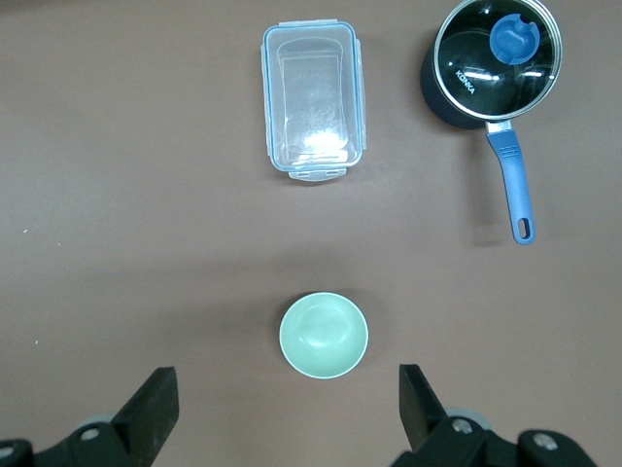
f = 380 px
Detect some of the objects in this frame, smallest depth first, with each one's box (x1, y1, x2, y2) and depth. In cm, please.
1. glass pot lid: [433, 0, 562, 121], 50.9 cm
2. clear plastic food container: [261, 19, 366, 182], 54.4 cm
3. mint green bowl: [280, 292, 368, 379], 61.4 cm

